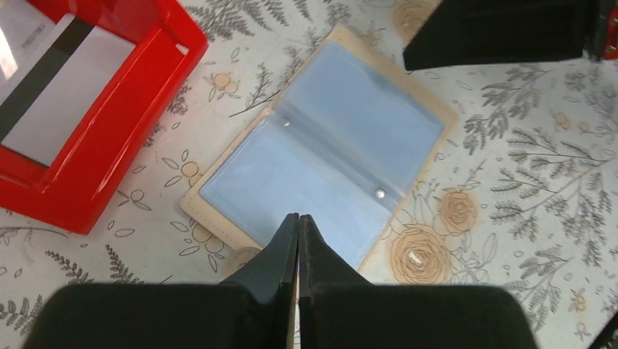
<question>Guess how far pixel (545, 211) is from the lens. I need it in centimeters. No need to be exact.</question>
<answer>Roughly 23 centimeters from the viewpoint.</answer>
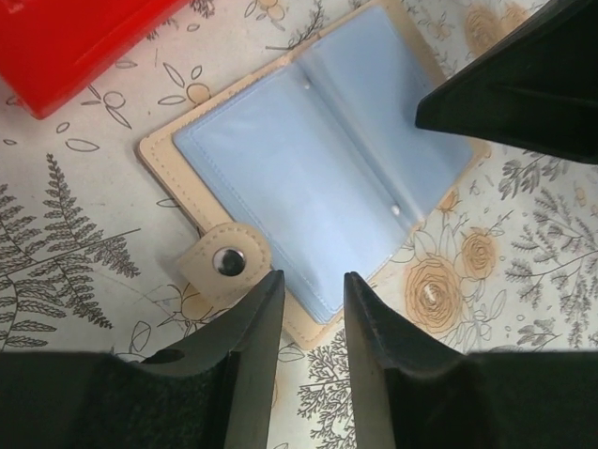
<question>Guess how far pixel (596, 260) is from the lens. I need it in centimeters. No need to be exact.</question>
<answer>Roughly 27 centimeters from the viewpoint.</answer>
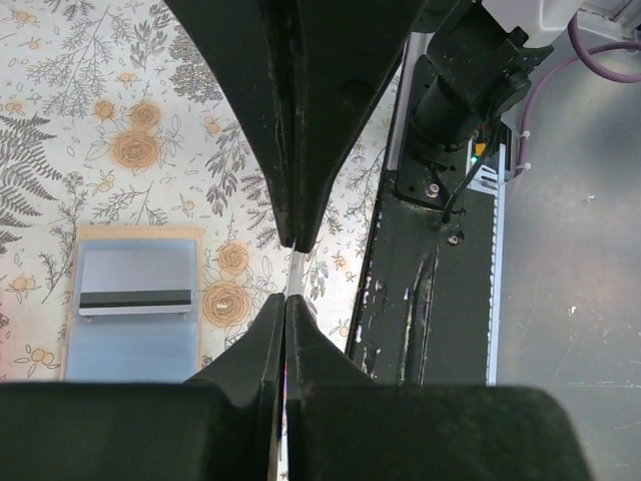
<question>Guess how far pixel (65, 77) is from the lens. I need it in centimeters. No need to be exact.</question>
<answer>Roughly 41 centimeters from the viewpoint.</answer>
